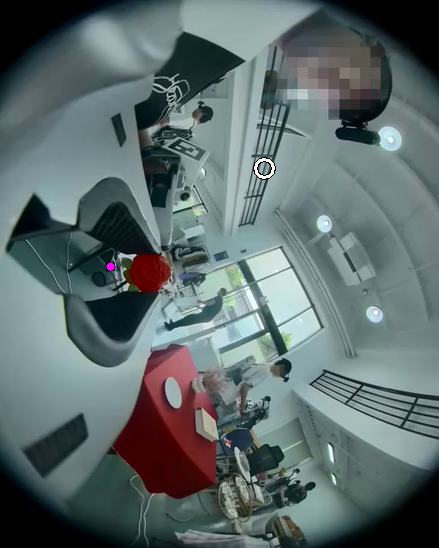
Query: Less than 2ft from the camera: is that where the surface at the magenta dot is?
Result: No.
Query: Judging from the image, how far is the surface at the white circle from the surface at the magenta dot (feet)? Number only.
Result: 12.8
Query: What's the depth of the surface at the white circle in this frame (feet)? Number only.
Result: 9.0
